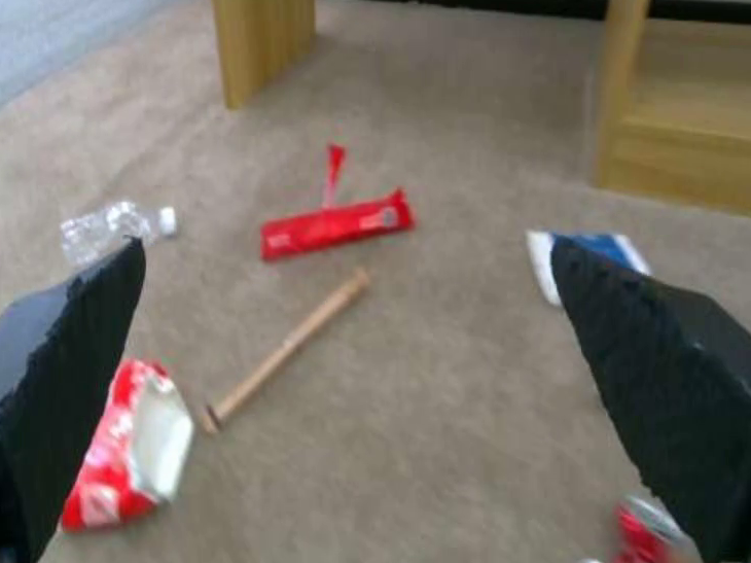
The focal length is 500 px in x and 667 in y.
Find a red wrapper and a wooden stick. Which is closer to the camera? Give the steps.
Red wrapper: pixel (328, 226), depth ≈ 69.8 cm
Wooden stick: pixel (215, 417), depth ≈ 53.0 cm
Depths: 53.0 < 69.8
Closer: wooden stick
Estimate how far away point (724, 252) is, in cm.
63.3
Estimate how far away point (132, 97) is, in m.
1.130
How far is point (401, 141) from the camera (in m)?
0.895
